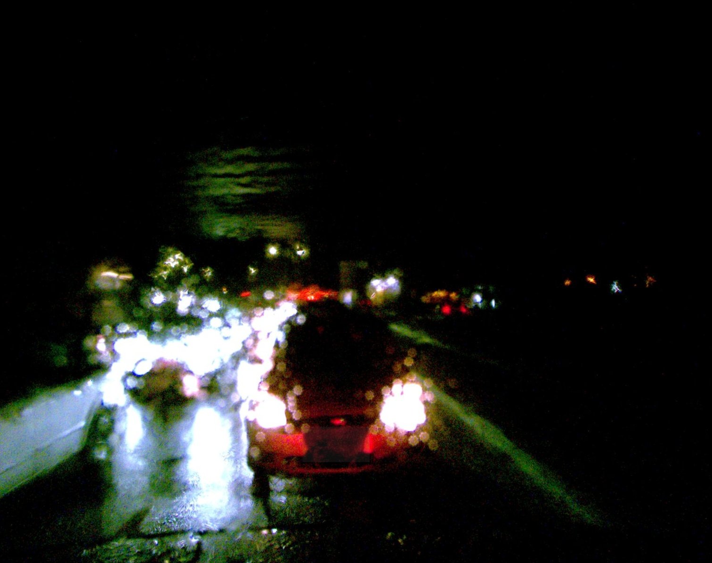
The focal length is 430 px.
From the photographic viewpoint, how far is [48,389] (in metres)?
3.68

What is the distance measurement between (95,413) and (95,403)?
0.36 feet

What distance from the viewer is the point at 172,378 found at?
7.90 metres

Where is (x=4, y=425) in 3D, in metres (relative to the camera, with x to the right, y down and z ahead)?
(-2.50, 1.02, 2.89)

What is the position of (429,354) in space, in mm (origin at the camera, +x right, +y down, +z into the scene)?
(2026, 2002, 11802)

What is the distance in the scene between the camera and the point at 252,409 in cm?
376

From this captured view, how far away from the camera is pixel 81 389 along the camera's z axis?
3985 millimetres

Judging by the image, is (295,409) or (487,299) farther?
(487,299)

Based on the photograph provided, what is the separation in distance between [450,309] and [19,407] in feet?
96.1

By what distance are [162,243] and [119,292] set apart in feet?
12.1

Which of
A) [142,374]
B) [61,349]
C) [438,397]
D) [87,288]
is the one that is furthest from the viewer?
[87,288]

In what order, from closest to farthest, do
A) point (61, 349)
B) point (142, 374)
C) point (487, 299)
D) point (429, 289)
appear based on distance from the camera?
point (61, 349) → point (142, 374) → point (487, 299) → point (429, 289)

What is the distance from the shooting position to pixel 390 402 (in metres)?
3.76

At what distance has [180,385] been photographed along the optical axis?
7992 millimetres

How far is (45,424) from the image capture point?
3.37 metres

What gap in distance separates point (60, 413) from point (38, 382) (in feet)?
2.03

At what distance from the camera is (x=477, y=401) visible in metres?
6.40

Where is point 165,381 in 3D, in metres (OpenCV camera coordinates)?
(-3.61, 1.89, 7.91)

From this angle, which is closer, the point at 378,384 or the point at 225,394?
the point at 378,384

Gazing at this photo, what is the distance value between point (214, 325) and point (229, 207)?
6.74m

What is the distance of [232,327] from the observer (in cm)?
1115

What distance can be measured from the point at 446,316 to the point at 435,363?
57.1ft

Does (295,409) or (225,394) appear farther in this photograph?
(225,394)
